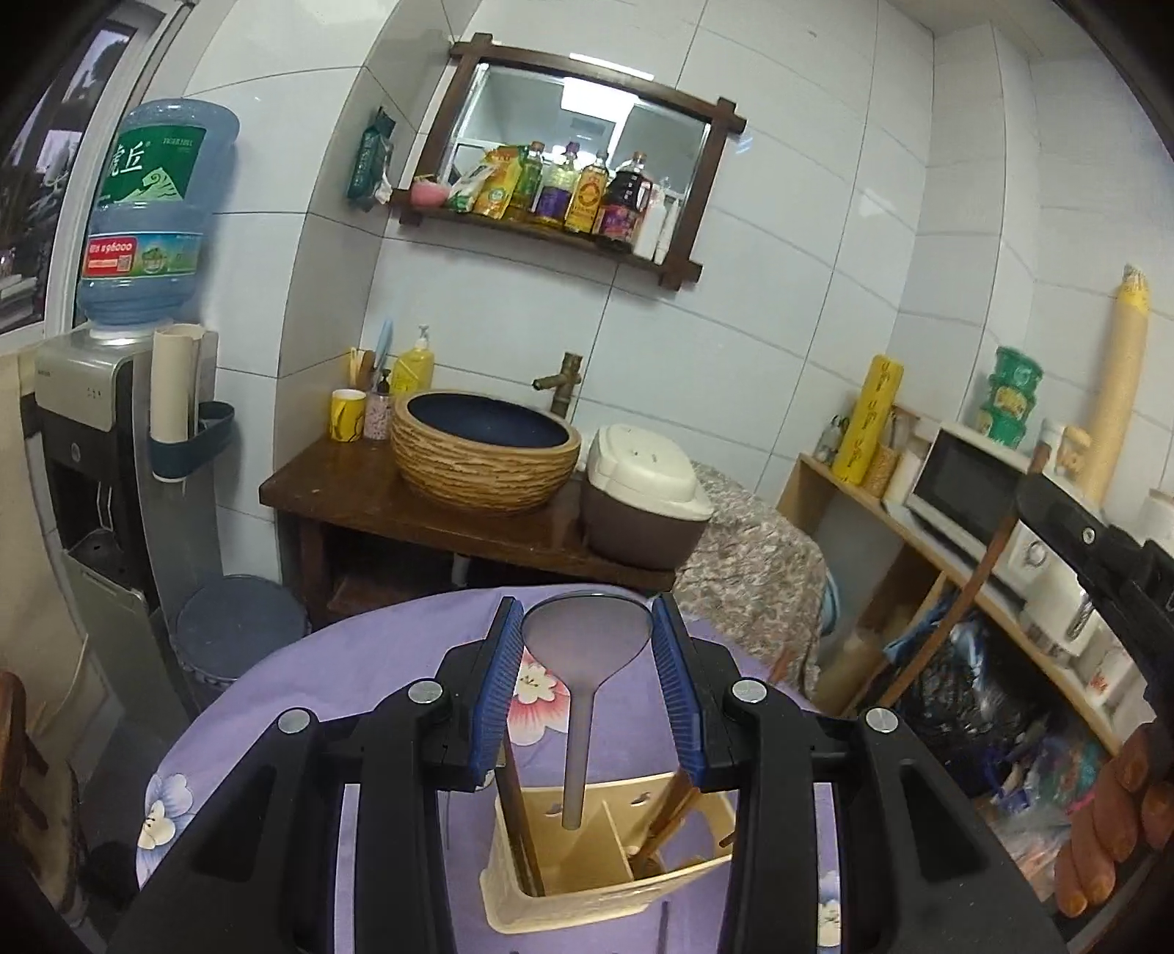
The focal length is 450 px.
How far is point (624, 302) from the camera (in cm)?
104.9
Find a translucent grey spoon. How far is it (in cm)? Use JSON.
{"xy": [585, 637], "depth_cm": 12.3}
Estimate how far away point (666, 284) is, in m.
1.01
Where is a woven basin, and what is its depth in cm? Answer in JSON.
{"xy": [475, 452], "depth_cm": 71.4}
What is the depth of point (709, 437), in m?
1.22
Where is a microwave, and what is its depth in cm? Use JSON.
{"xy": [963, 488], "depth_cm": 75.4}
